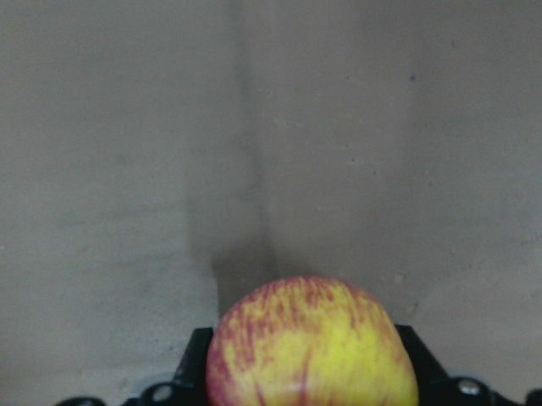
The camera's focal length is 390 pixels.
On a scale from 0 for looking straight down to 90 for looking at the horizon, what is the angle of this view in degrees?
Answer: Approximately 9 degrees
